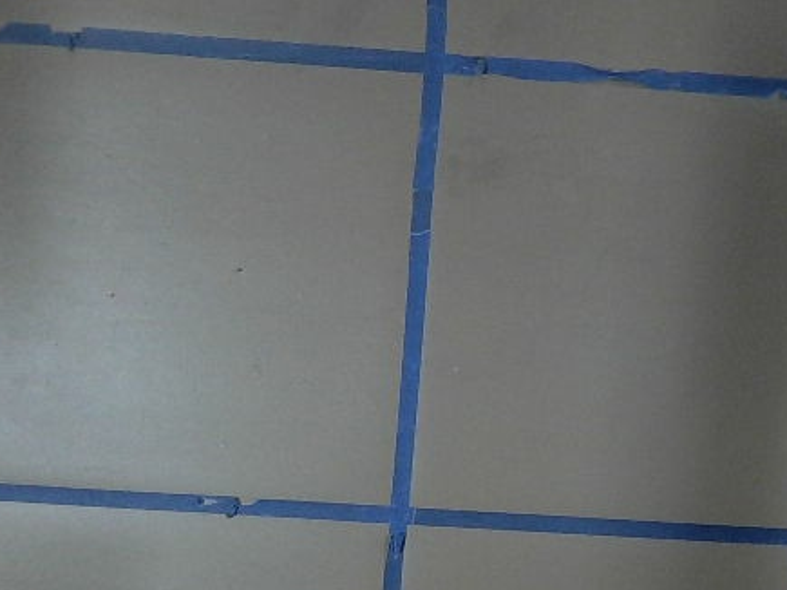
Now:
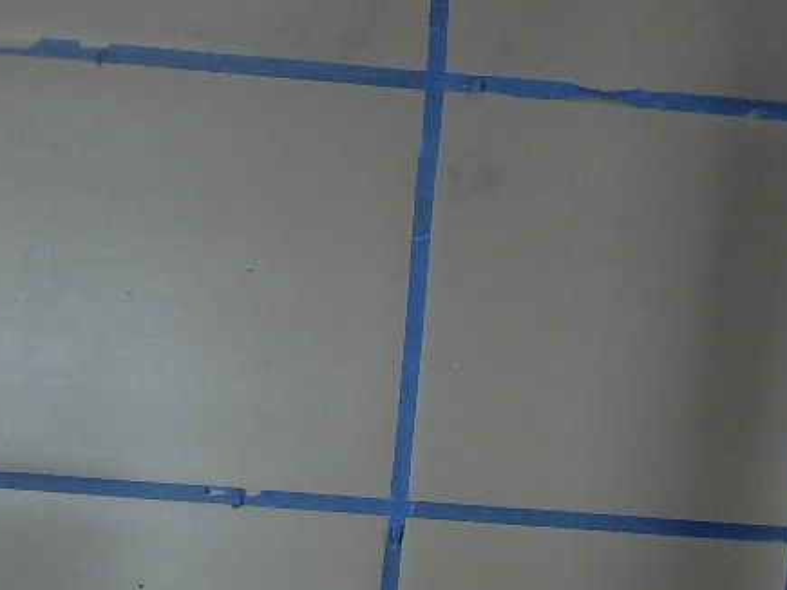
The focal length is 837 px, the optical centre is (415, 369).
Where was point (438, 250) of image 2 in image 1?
[439, 246]
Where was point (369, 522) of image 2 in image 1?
[370, 530]
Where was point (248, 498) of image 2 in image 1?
[243, 507]
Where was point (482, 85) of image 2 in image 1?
[484, 67]
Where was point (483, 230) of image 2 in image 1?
[487, 224]
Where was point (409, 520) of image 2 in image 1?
[411, 527]
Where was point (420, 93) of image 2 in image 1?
[418, 76]
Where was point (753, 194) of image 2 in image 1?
[775, 182]
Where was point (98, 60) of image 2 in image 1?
[71, 45]
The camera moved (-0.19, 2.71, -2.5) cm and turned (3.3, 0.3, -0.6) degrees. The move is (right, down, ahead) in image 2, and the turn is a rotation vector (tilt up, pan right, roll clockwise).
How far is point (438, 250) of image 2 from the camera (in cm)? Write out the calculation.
Match in image 1: (439, 246)
Lens distortion: small
With the camera's turn undone = (439, 246) rotated by (-3.3, -0.3, 0.6) degrees = (435, 295)
Disparity in y = 295 - 250 = 45 px
Pixels from centre = 295 - 369 = -74 px
Depth = (focal length * move down - pixels from centre * move ahead) / disparity = (837 * 2.71 - (-74) * (-2.5)) / 45 = (2268.27 - 185) / 45 = 2083.27 / 45 = 46.3 cm
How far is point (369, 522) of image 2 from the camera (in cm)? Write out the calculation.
Match in image 1: (370, 530)
Lens distortion: small
With the camera's turn undone = (370, 530) rotated by (-3.3, -0.3, 0.6) degrees = (363, 580)
Disparity in y = 580 - 522 = 58 px
Pixels from centre = 580 - 369 = 211 px
Depth = (focal length * move down - pixels from centre * move ahead) / disparity = (837 * 2.71 - 211 * (-2.5)) / 58 = (2268.27 - (-527.5)) / 58 = 2795.77 / 58 = 48.2 cm
